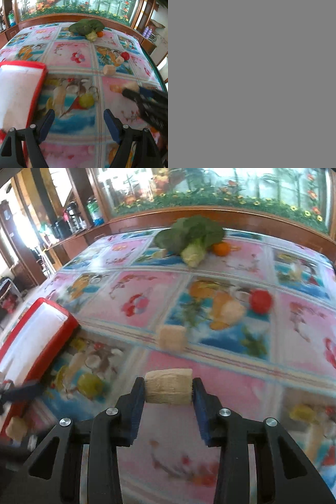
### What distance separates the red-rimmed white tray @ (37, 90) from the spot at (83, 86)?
9.1 centimetres

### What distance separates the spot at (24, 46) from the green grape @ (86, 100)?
30.2 centimetres

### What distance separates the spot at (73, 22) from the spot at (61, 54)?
29.7 centimetres

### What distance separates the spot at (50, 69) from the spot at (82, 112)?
12.4 centimetres

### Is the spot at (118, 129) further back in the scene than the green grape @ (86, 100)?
nope

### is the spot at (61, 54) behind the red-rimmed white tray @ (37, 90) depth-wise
yep

